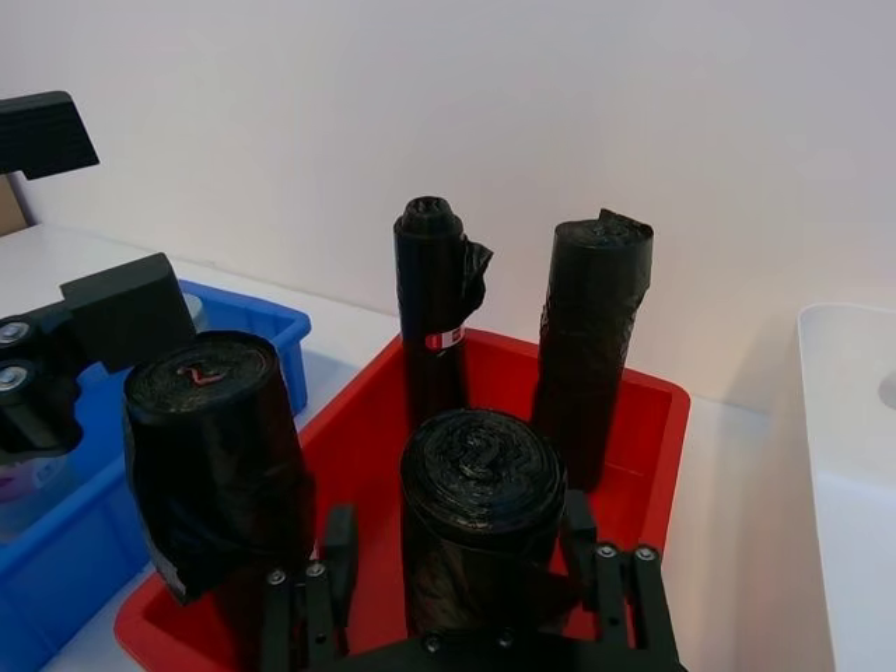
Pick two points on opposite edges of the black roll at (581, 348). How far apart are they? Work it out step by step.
Physical size ≈ 4.4 cm
Edges: (541, 342), (626, 355)
Apparent size = √((626 - 541)² + (355 - 342)²) = 86 px
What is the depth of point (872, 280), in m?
0.328
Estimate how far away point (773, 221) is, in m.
0.335
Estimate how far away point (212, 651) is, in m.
0.221
